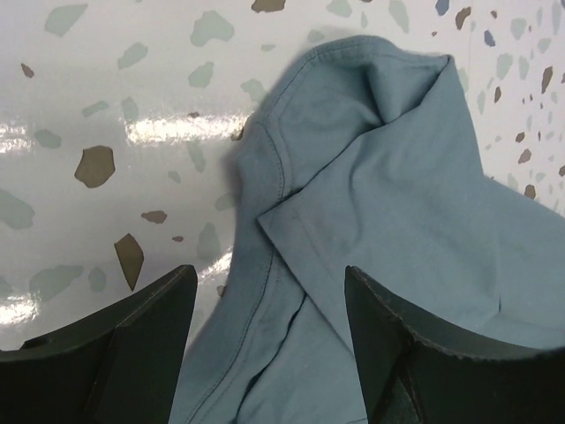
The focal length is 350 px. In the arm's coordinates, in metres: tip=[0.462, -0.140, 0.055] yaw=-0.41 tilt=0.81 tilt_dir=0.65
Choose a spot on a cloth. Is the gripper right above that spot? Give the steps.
Cloth: at (359, 162)
Going straight down, the gripper lands at: (236, 249)
Gap right in the picture: about 0.080 m
Gap up in the picture: about 0.047 m
Picture right, in the arm's axes = (cos(yaw), sin(yaw)) = (cos(-0.41), sin(-0.41)) = (0.917, -0.399)
Picture up, in the arm's axes = (-sin(yaw), cos(yaw)) = (0.399, 0.917)
Move = gap right * picture right + gap up * picture up = 0.080 * (0.917, -0.399) + 0.047 * (0.399, 0.917) = (0.092, 0.011) m
New position = tip + move = (0.462, -0.140) + (0.092, 0.011) = (0.554, -0.129) m
Distance to move = sqrt(0.092^2 + 0.011^2) = 0.093 m
Lined up (within 0.02 m)? 0.093 >= 0.02, so no
